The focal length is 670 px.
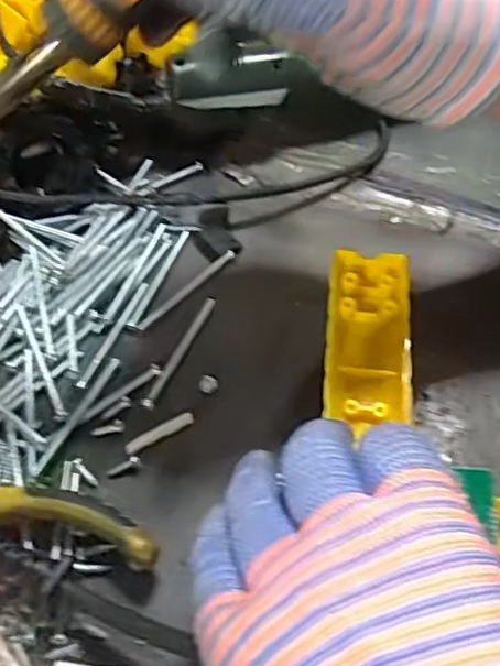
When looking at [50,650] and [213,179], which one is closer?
[50,650]

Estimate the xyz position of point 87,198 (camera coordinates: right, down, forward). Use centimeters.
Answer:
(-8.8, -7.3, 35.3)

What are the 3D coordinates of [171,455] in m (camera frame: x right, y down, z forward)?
(-0.034, 0.051, 0.294)

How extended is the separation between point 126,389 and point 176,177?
5.22 inches

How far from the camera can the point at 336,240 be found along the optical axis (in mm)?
349

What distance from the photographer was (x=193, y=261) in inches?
13.59

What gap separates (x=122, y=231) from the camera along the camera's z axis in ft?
1.131

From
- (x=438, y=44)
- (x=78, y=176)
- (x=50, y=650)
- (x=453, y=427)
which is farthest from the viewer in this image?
(x=78, y=176)

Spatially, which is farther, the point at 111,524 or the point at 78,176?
the point at 78,176

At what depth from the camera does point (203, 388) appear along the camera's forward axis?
1.010ft

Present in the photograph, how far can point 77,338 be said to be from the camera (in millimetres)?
320

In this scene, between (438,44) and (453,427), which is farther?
(453,427)

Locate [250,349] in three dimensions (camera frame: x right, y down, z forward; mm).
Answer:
(0, 7, 318)

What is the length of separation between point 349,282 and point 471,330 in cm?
6.6

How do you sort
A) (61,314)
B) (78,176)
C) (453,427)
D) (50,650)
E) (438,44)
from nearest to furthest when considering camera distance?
(438,44) < (50,650) < (453,427) < (61,314) < (78,176)

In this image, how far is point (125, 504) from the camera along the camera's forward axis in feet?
0.936

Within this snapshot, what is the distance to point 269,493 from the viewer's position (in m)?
0.215

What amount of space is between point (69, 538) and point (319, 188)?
21.1cm

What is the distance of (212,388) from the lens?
30.8 cm

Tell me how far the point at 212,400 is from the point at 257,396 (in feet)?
0.066

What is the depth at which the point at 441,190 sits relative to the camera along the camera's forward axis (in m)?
0.357

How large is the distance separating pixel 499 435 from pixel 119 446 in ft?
0.524

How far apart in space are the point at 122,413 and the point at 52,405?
3.3 cm
